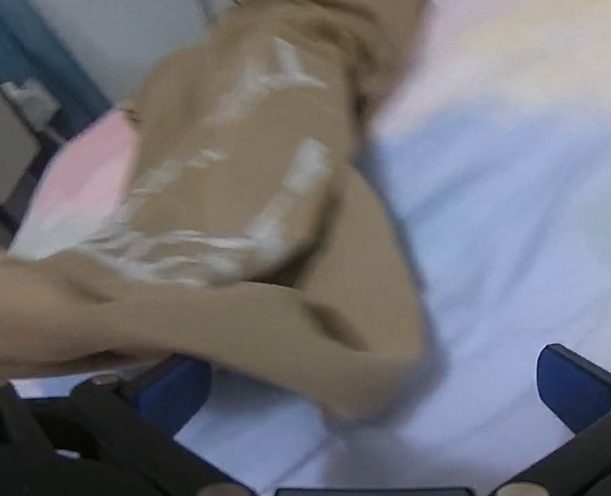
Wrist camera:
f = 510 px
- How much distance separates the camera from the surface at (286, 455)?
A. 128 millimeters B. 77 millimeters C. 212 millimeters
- C. 212 millimeters
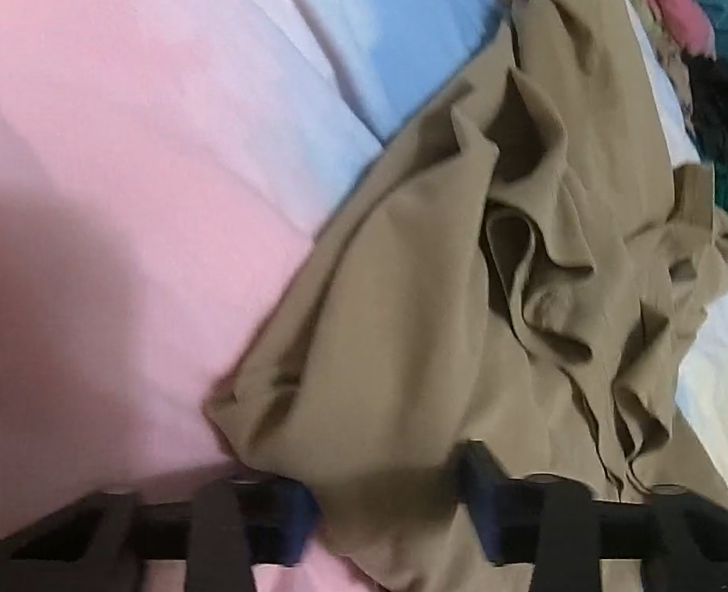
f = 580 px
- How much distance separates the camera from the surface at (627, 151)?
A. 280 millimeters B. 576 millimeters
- A. 280 millimeters
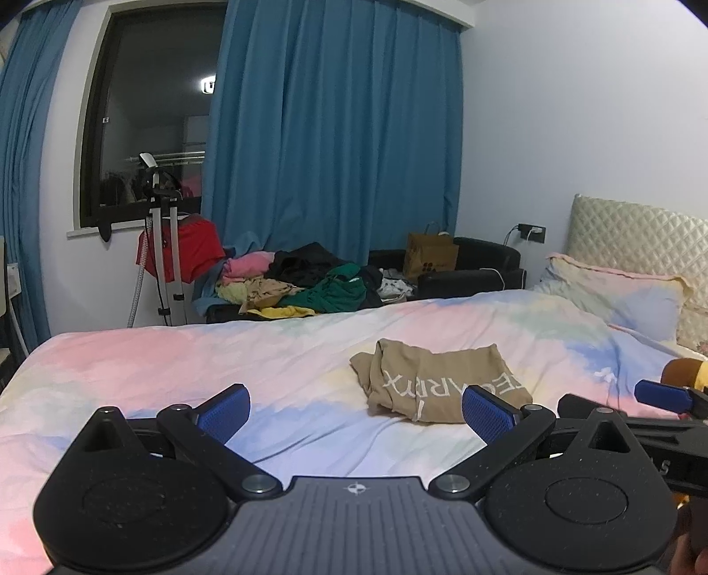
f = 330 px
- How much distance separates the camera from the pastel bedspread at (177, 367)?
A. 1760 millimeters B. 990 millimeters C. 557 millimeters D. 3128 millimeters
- C. 557 millimeters
